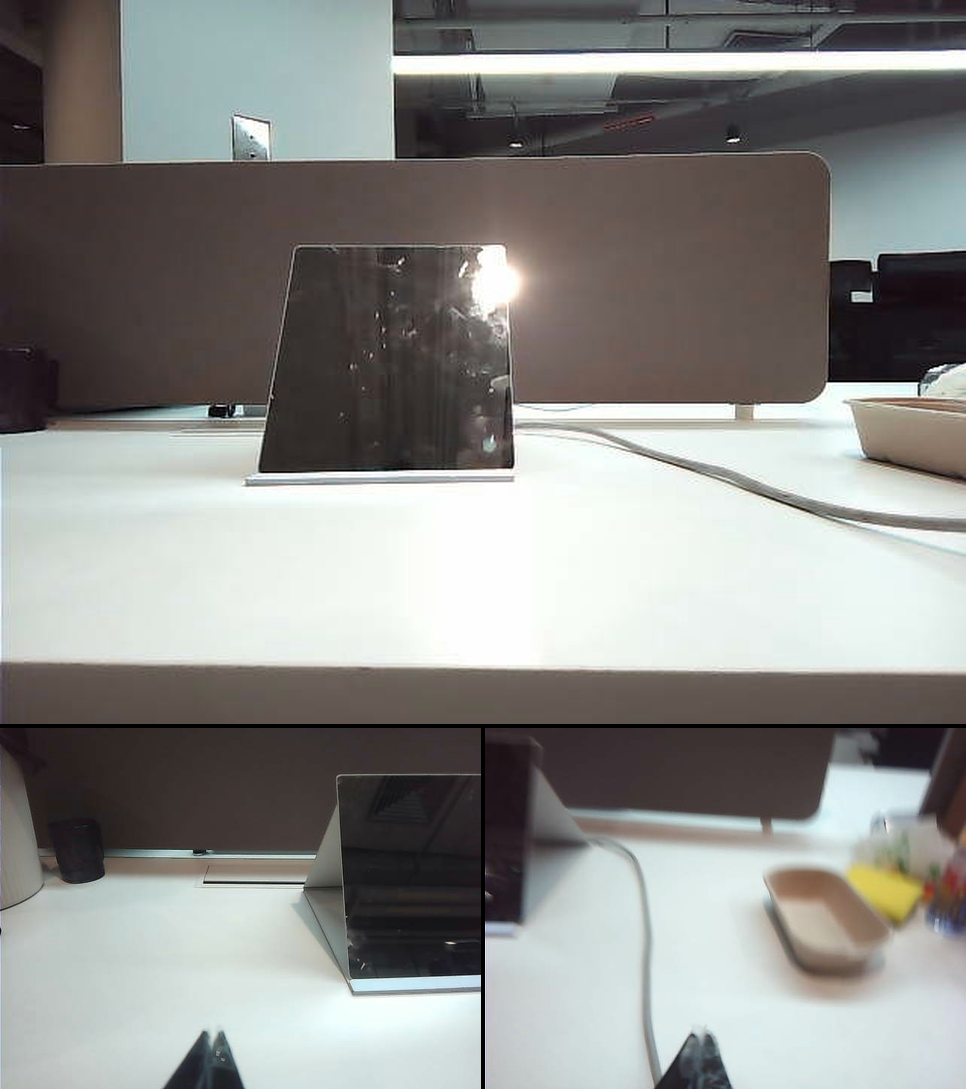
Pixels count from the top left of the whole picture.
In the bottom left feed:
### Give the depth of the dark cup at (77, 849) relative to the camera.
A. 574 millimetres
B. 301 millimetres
A

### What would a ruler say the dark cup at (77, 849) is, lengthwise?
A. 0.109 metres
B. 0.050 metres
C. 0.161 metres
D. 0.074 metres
A

